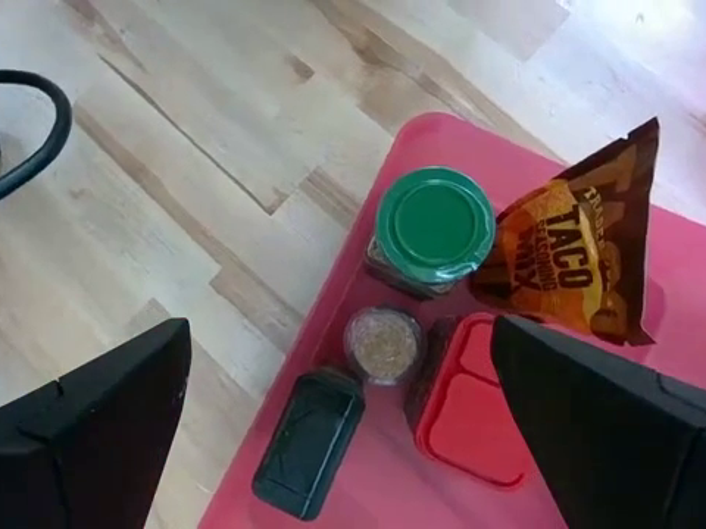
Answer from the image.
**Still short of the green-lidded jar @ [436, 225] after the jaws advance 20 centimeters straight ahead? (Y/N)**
N

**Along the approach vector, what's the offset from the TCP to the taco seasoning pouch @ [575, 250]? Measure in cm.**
9.4 centimeters

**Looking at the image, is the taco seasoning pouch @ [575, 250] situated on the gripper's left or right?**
right

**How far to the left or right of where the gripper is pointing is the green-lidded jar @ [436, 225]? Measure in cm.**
3.8 centimeters right

